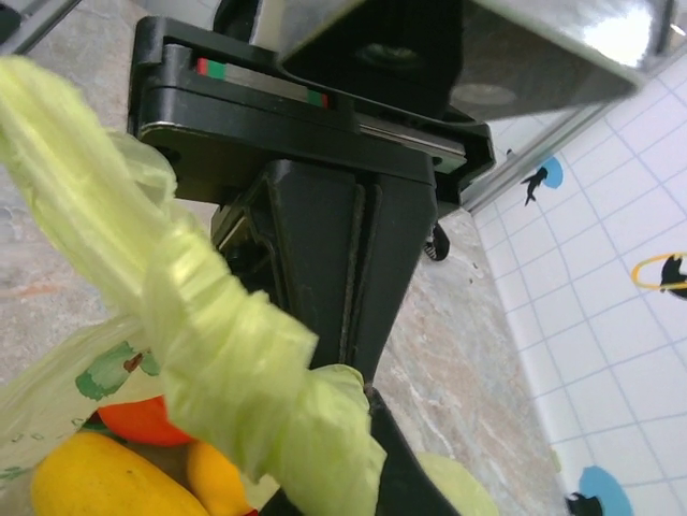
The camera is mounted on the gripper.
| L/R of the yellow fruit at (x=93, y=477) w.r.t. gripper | Left |
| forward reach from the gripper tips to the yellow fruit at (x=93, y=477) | 7.5 centimetres |
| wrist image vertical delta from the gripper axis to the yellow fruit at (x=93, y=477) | 12.8 centimetres down |
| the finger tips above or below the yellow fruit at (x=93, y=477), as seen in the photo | Above |
